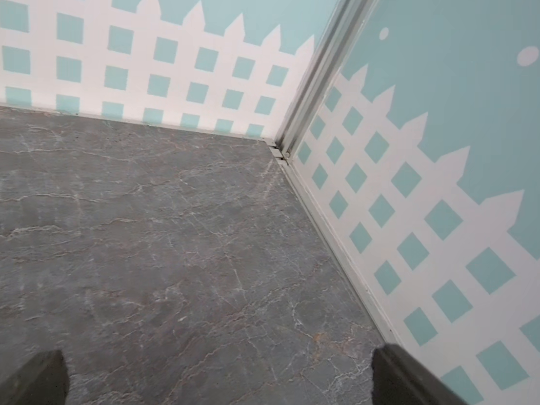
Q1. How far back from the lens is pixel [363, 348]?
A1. Estimated at 34.2 centimetres.

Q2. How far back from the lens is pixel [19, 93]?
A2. Estimated at 39.0 centimetres.

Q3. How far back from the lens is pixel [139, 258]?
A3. Estimated at 29.2 centimetres.

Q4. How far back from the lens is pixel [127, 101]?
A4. Estimated at 45.9 centimetres.

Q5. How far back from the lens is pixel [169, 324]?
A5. Estimated at 26.4 centimetres.

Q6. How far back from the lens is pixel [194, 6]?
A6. Estimated at 41.5 centimetres.

